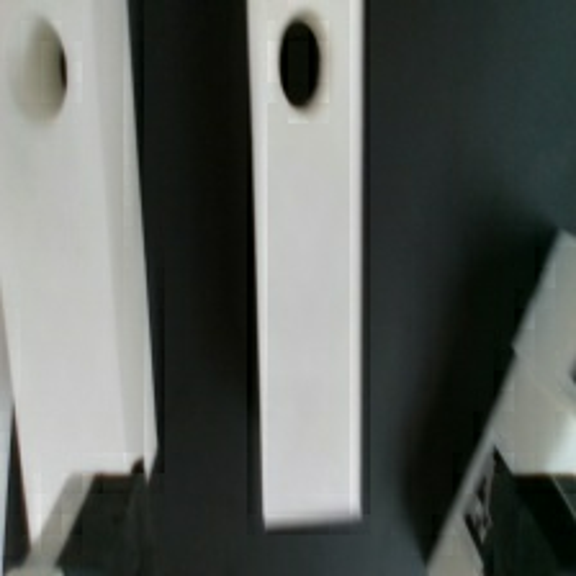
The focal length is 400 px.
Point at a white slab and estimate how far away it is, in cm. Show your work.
Position in the image: (309, 160)
Edges: (258, 263), (361, 263)
Apparent span = 361 - 258 = 103 px
Physical span ~ 3.0 cm
Distance from the camera = focal length * physical span / apparent span = 400 * 3.0 / 103 = 11.7 cm
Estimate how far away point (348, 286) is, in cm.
11.8
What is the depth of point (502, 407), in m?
0.153
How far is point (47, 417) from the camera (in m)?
0.119
